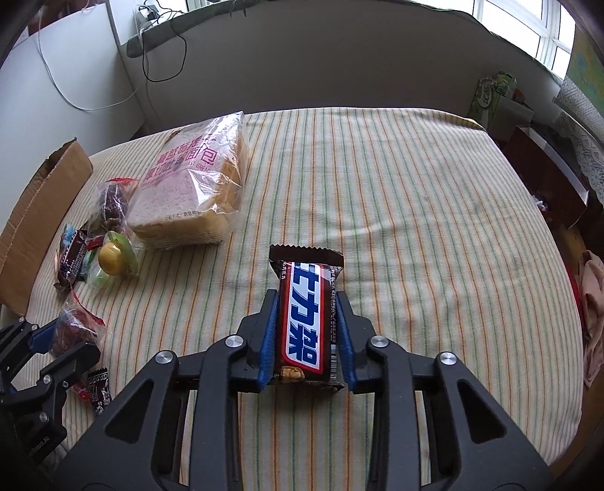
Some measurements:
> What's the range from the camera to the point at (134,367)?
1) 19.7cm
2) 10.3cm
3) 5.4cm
2
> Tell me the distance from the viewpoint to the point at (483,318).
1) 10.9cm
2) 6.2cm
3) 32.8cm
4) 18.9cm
1
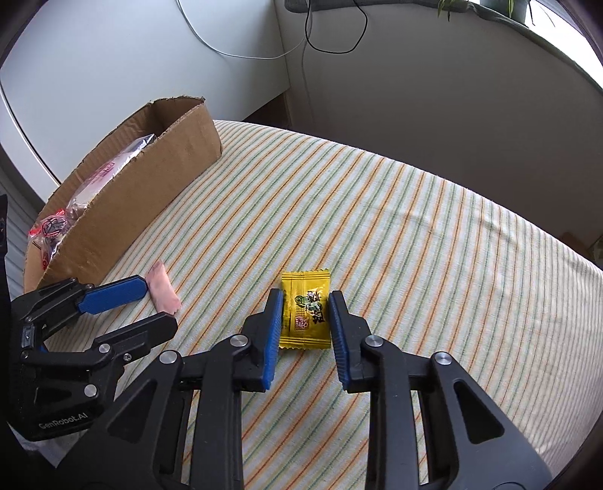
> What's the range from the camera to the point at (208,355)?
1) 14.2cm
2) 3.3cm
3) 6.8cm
3
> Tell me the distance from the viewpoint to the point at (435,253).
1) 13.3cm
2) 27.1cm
1
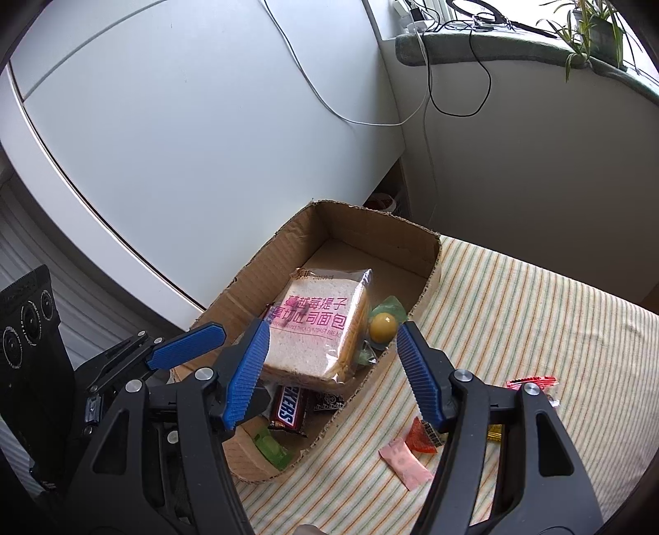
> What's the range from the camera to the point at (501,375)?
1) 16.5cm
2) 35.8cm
1
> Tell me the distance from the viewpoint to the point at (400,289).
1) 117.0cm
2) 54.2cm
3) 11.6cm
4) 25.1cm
4
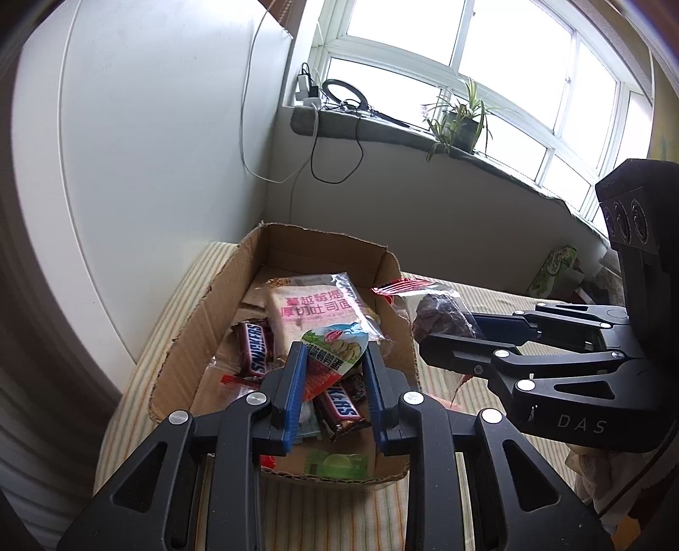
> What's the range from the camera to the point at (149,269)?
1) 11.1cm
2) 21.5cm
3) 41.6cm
2
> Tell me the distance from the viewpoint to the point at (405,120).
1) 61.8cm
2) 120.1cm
2
